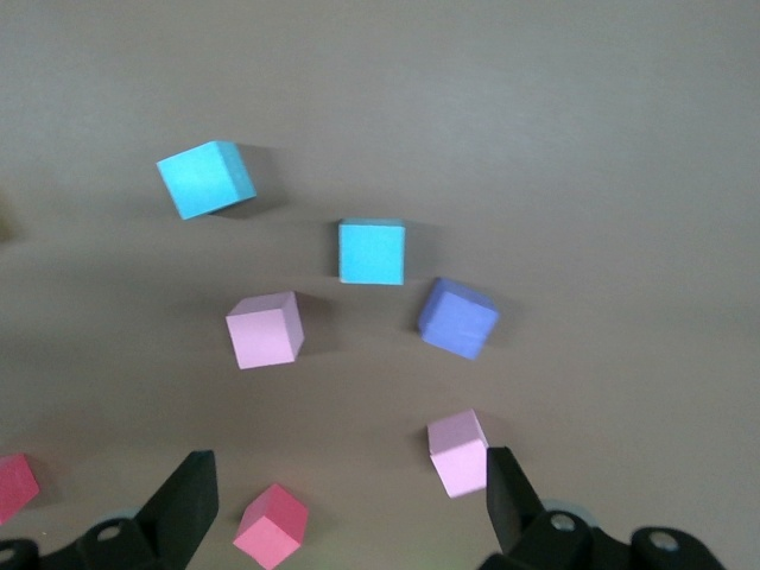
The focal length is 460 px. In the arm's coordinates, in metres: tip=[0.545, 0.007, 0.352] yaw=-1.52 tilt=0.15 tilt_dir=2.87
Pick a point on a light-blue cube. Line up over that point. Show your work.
Light-blue cube: at (207, 178)
Going straight down, the gripper lands at: (383, 268)
Error right in the image ≈ -0.165 m
Error up in the image ≈ 0.089 m
Image right, in the arm's axes = (cos(yaw), sin(yaw)) = (cos(-1.52), sin(-1.52)) = (0.051, -0.999)
Image up, in the arm's axes = (-sin(yaw), cos(yaw)) = (0.999, 0.051)
Move = error right * image right + error up * image up = -0.165 * (0.051, -0.999) + 0.089 * (0.999, 0.051) = (0.080, 0.169) m
Goal = tip + move = (0.545, 0.007) + (0.080, 0.169) = (0.625, 0.176) m
Length of the move = sqrt(0.080^2 + 0.169^2) = 0.187 m
Already lined up (within 0.02 m)? 0.187 >= 0.02, so no
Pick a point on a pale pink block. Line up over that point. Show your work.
Pale pink block: at (457, 442)
Going straight down, the gripper lands at: (383, 268)
Error right in the image ≈ 0.080 m
Error up in the image ≈ -0.199 m
Image right, in the arm's axes = (cos(yaw), sin(yaw)) = (cos(-1.52), sin(-1.52)) = (0.051, -0.999)
Image up, in the arm's axes = (-sin(yaw), cos(yaw)) = (0.999, 0.051)
Move = error right * image right + error up * image up = 0.080 * (0.051, -0.999) + (-0.199) * (0.999, 0.051) = (-0.195, -0.090) m
Goal = tip + move = (0.545, 0.007) + (-0.195, -0.090) = (0.350, -0.083) m
Length of the move = sqrt((-0.195)^2 + (-0.090)^2) = 0.215 m
Already lined up (within 0.02 m)? 0.215 >= 0.02, so no
